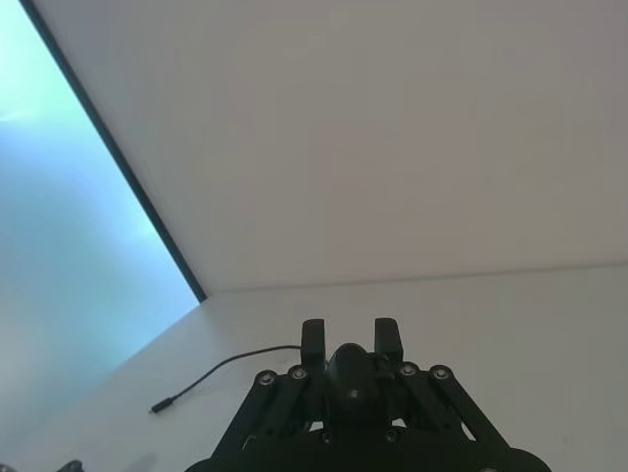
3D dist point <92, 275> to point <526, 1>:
106.7 cm
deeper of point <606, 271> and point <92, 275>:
point <92, 275>
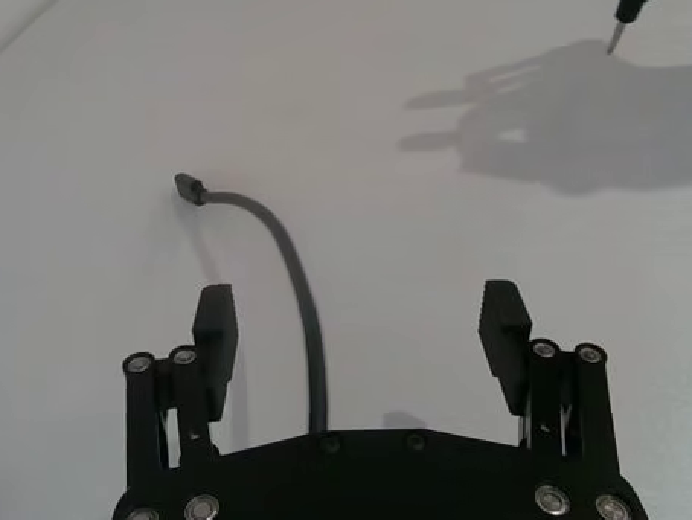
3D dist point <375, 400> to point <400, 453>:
14.6 cm
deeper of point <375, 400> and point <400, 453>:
point <375, 400>
